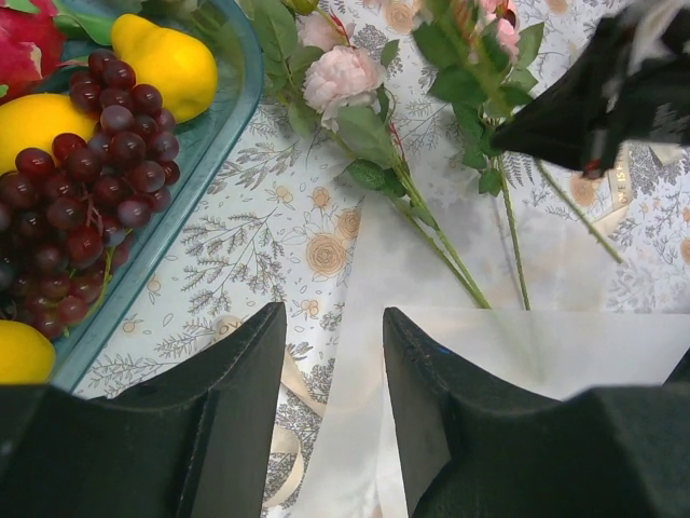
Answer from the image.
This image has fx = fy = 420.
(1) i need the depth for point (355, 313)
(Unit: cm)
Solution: 40.4 cm.
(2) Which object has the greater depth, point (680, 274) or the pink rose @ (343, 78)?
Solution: Point (680, 274).
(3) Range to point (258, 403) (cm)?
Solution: 10.2 cm.
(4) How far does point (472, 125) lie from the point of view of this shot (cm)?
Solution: 46.1 cm.
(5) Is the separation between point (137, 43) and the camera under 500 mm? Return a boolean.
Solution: True
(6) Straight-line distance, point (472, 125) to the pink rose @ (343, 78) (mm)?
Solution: 184 mm.
